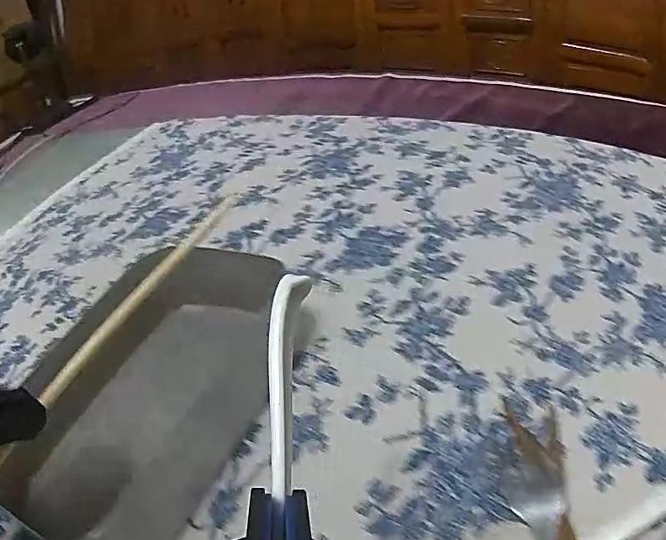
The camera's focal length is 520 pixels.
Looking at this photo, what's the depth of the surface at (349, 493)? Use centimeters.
24

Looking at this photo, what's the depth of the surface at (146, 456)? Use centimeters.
27

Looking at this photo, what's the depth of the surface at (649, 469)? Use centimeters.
22

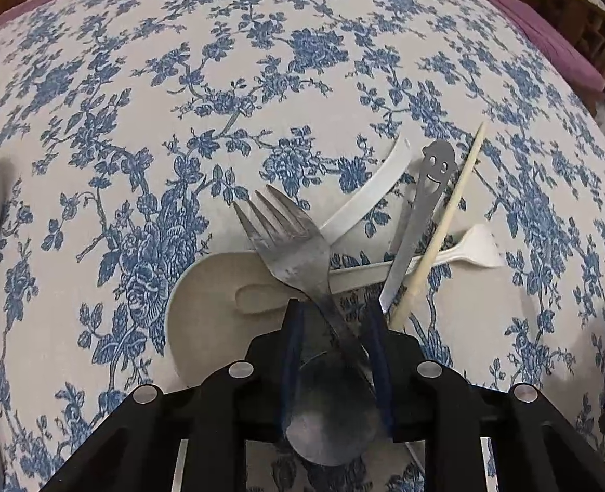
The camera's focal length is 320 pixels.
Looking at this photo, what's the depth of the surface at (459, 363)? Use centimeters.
13

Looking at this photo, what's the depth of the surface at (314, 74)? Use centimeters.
20

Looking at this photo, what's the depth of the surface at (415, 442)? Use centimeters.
12

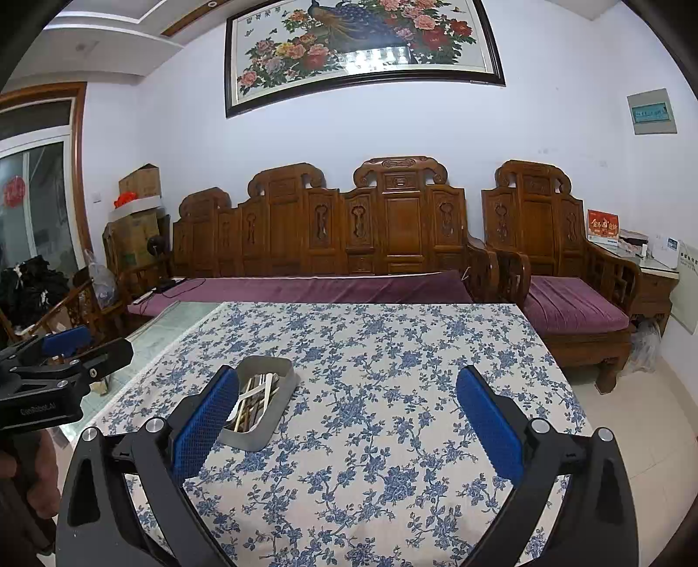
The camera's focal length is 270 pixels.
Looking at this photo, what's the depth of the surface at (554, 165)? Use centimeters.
111

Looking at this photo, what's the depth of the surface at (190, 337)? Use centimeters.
75

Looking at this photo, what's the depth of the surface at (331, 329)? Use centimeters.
75

